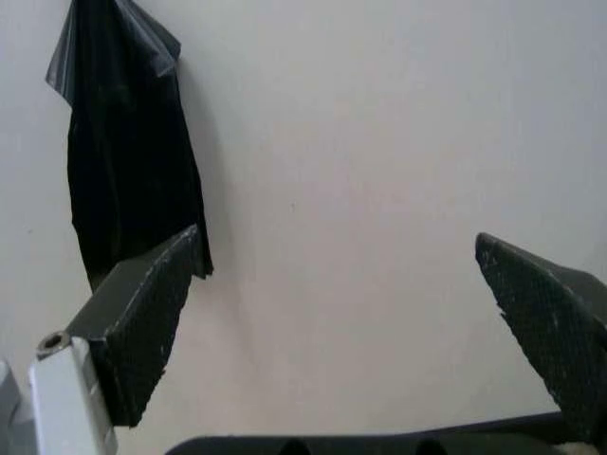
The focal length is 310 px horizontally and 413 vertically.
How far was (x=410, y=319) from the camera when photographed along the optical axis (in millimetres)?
544

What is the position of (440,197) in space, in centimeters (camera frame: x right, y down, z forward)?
(22.5, -3.6, 49.0)

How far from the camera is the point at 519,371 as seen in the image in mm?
545

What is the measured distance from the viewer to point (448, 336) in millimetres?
544

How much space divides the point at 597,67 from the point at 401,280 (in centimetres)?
35.4

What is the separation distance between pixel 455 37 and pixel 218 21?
0.345 m

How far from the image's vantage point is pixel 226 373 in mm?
605

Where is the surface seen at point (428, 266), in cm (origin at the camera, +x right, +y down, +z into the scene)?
(21.8, 5.0, 51.9)

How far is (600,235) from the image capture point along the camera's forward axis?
1.572 ft

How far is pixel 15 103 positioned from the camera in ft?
1.657

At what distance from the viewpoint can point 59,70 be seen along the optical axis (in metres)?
0.416

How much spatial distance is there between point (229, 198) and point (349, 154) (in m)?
0.209

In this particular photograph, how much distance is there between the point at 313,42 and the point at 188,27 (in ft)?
0.622

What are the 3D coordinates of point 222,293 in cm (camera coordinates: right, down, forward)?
(-14.4, 9.2, 57.1)

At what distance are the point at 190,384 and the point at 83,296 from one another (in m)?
0.243

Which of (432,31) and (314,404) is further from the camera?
(314,404)

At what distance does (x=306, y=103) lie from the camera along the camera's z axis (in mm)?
475

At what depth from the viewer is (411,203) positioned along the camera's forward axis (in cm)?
49.7

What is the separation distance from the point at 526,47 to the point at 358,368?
46.6cm
